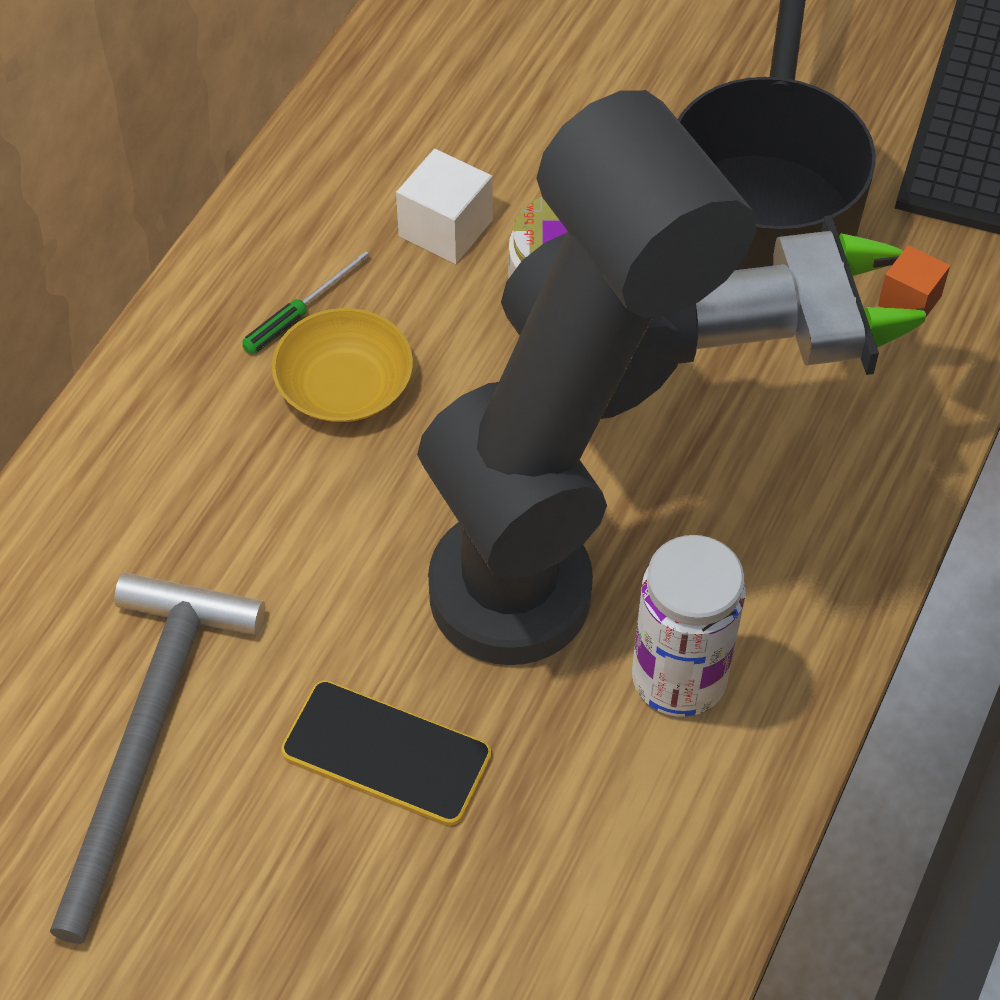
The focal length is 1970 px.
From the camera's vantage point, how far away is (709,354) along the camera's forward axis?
163.6cm

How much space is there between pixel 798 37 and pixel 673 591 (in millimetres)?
602

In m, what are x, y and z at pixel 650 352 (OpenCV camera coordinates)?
(0.107, -0.105, 1.405)

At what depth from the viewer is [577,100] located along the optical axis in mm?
1794

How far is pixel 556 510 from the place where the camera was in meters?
1.331

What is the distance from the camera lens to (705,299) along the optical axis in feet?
4.650

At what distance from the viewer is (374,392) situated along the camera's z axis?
1609mm

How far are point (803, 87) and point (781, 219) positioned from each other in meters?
0.114

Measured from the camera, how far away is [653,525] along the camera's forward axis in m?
1.544

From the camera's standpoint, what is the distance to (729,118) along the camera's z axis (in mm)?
1708

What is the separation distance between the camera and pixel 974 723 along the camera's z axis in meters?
2.455

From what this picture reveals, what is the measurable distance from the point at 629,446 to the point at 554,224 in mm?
187

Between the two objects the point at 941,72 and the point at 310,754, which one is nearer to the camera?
the point at 310,754

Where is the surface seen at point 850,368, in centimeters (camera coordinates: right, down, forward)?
(28.9, -10.9, 162.8)

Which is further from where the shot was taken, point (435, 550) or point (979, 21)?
point (979, 21)

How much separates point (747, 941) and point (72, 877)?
1.533 feet

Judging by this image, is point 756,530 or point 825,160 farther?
point 825,160
